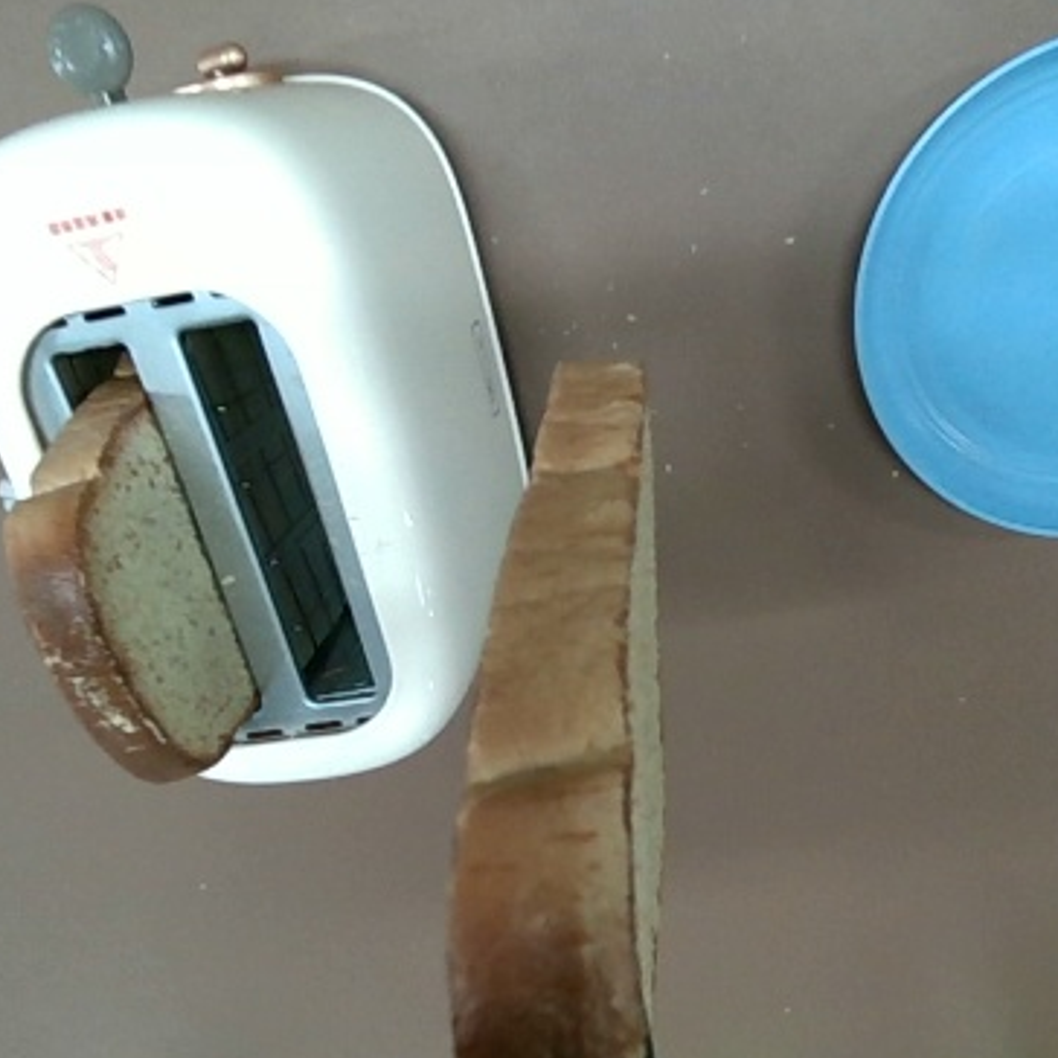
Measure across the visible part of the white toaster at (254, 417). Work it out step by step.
Real size: about 21.7 cm
Endpoints: (154, 99), (365, 770)
Size in pixels = sqrt((365 - 154)^2 + (770 - 99)^2) = 703 px
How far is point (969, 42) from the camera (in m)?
0.42
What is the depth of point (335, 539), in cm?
35.4
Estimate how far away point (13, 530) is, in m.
0.29
